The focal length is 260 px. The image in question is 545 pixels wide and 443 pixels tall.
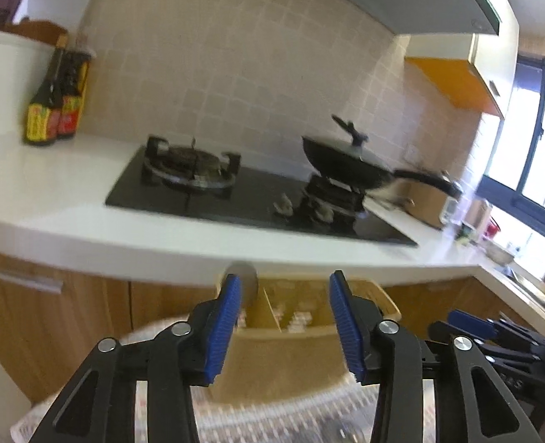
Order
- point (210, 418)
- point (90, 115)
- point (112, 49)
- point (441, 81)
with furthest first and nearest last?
point (441, 81)
point (90, 115)
point (112, 49)
point (210, 418)

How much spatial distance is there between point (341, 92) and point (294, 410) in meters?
0.996

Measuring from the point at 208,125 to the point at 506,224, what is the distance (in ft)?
5.586

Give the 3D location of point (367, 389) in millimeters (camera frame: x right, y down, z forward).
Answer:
(133, 243, 292)

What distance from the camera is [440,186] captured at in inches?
18.05

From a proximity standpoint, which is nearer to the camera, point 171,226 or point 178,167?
point 171,226

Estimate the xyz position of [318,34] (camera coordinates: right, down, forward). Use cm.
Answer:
(16.0, -67.9, 74.1)

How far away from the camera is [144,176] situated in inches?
17.75

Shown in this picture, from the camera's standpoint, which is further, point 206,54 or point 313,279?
point 206,54

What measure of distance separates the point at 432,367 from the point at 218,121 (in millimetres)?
853

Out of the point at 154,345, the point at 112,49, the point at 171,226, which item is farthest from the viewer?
the point at 112,49

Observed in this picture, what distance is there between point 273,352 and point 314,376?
0.314 ft

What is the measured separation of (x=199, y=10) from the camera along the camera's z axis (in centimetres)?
58.0

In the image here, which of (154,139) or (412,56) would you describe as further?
(412,56)

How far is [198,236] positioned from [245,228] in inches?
3.51

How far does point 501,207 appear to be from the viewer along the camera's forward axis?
3.590ft

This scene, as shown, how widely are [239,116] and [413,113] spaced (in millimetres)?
860

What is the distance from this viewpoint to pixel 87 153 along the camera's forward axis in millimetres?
469

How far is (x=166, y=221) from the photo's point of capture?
338mm

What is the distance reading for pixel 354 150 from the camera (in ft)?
2.151

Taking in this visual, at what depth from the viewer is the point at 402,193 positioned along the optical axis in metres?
1.176

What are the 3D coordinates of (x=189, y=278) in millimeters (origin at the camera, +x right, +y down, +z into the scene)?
(-105, 72, 306)

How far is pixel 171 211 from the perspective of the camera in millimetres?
363
